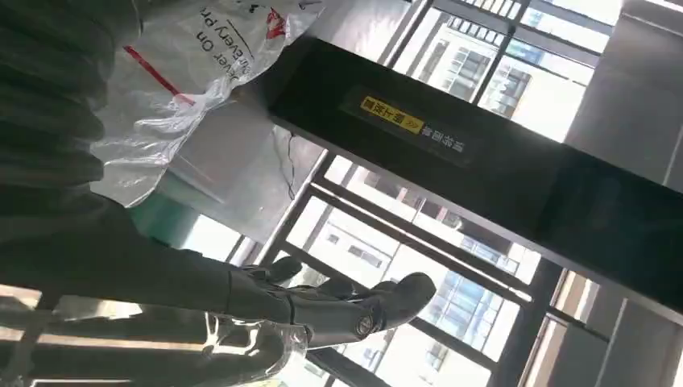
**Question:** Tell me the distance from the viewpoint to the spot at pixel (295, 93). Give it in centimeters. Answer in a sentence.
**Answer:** In this image, the depth of the spot at pixel (295, 93) is roughly 49.8 centimeters.

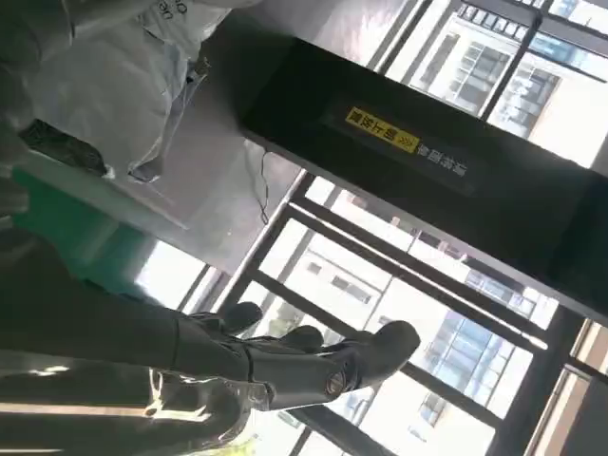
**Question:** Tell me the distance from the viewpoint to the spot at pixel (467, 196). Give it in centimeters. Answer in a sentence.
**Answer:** In this image, the depth of the spot at pixel (467, 196) is roughly 43.9 centimeters.

